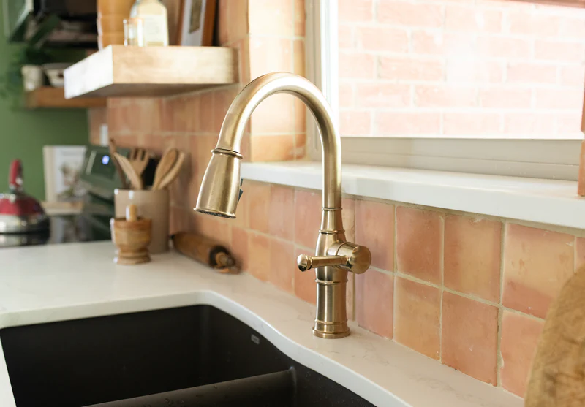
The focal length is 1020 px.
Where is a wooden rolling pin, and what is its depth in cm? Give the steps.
Position in the image: (205, 251)
Edge pixels: (172, 235), (239, 269)
Size in the image = √((239 - 172)² + (269 - 235)²) = 75 px
Actual size ≈ 15.3 cm
Depth = focal length · actual size / size in the image = 1020 · 15.3 / 75 = 208.1 cm
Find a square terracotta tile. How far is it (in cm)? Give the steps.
Position in the image: (535, 267)
Edge pixels: (526, 313), (542, 229)
Size in the image = √((542 - 526)² + (313 - 229)²) = 86 px
Actual size ≈ 11.5 cm
Depth = focal length · actual size / size in the image = 1020 · 11.5 / 86 = 136.4 cm
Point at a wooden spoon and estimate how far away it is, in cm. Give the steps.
Position in the image: (117, 164)
Edge pixels: (110, 139), (126, 188)
Size in the image = √((126 - 110)² + (188 - 139)²) = 52 px
Actual size ≈ 12.2 cm
Depth = focal length · actual size / size in the image = 1020 · 12.2 / 52 = 239.3 cm
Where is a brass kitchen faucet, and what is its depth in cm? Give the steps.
Position in the image: (331, 221)
Edge pixels: (246, 88), (349, 333)
Size in the image = √((349 - 246)² + (333 - 88)²) = 266 px
Actual size ≈ 40.7 cm
Depth = focal length · actual size / size in the image = 1020 · 40.7 / 266 = 156.1 cm
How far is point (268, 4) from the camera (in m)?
1.949
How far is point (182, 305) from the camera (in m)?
1.904
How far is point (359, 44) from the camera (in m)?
1.919
